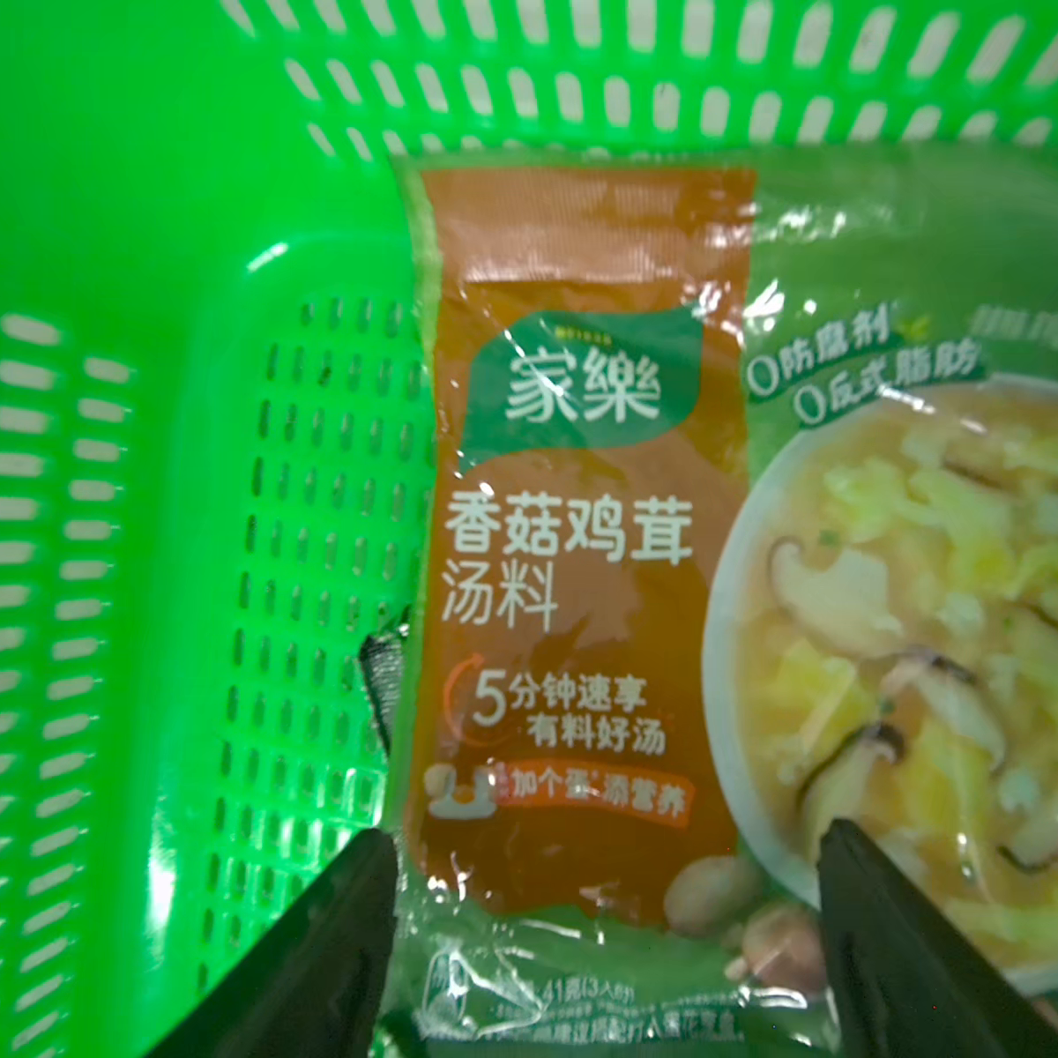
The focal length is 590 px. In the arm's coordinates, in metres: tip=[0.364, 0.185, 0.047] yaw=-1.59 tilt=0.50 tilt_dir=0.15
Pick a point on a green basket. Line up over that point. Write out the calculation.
Green basket: at (99, 406)
Spot straight below the gripper: (608, 821)
Gap right in the image ≈ -0.097 m
Gap up in the image ≈ 0.070 m
Image right, in the arm's axes = (cos(yaw), sin(yaw)) = (cos(-1.59), sin(-1.59)) = (-0.019, -1.000)
Image up, in the arm's axes = (-sin(yaw), cos(yaw)) = (1.000, -0.019)
Move = gap right × image right + gap up × image up = -0.097 × (-0.019, -1.000) + 0.070 × (1.000, -0.019) = (0.072, 0.096) m
New position = tip + move = (0.364, 0.185) + (0.072, 0.096) = (0.436, 0.281) m
Distance to move = √(0.072² + 0.096²) = 0.120 m
Lined up to begin with (within 0.02 m)? 0.120 ≥ 0.02, so no
